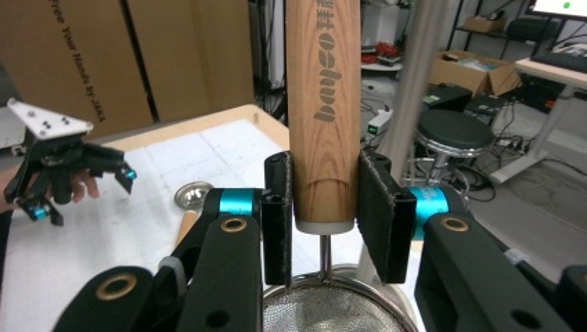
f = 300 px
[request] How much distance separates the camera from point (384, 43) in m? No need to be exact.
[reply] 3.0 m
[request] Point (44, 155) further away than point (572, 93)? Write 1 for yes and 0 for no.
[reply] 0
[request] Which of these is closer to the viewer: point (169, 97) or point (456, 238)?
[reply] point (456, 238)
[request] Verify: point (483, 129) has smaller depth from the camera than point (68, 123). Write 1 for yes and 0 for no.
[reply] 0
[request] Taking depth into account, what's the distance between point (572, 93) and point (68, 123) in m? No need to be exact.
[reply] 2.0 m
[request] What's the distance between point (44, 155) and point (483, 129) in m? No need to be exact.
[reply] 1.4 m
